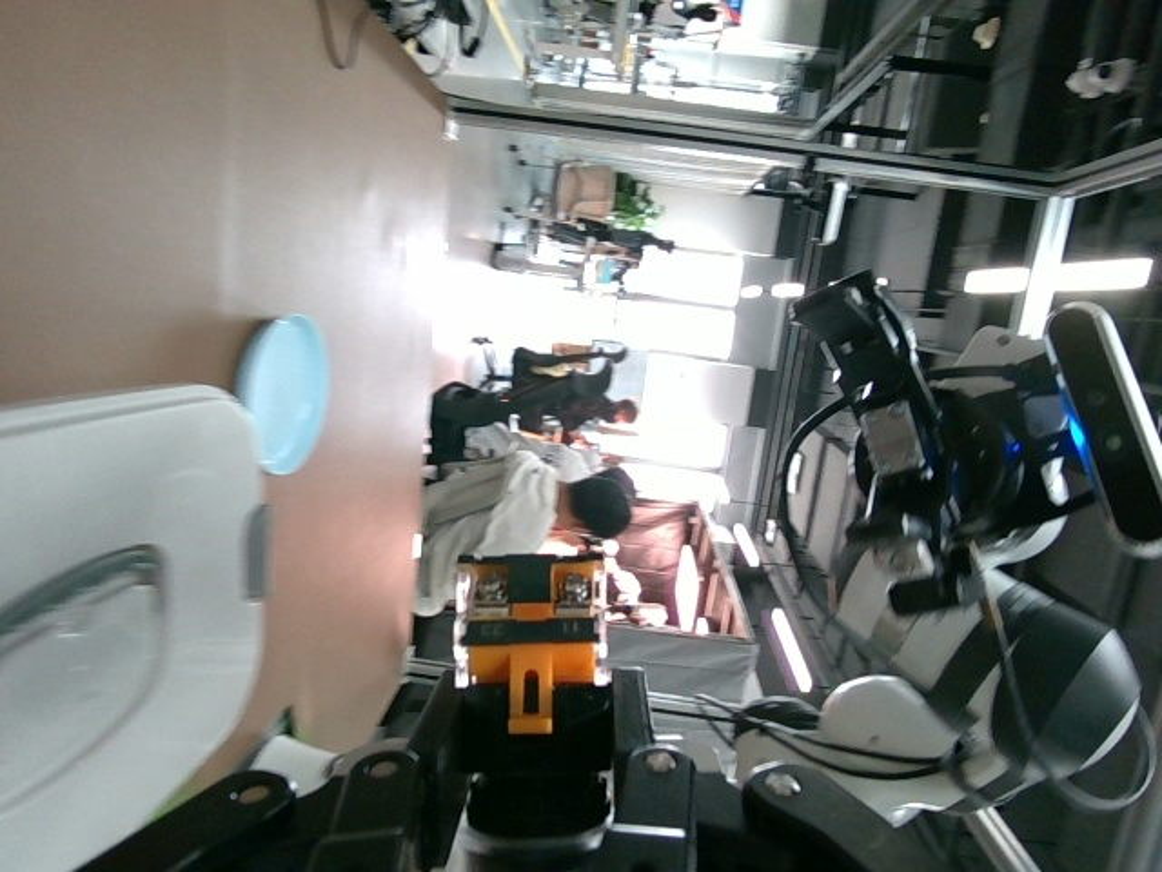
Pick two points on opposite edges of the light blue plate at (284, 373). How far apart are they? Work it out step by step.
Actual span ≈ 16.9 cm
Edges: (283, 317), (283, 473)
Span in pixels = 473 - 317 = 156 px
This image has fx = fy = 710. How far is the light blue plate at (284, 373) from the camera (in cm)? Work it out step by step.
Depth = focal length · actual span / span in pixels = 710 · 16.9 / 156 = 76.9 cm
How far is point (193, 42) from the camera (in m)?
0.554
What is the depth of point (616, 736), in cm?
13.0
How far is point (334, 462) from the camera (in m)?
0.952
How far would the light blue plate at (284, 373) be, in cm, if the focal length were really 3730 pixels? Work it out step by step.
Depth = focal length · actual span / span in pixels = 3730 · 16.9 / 156 = 404.1 cm
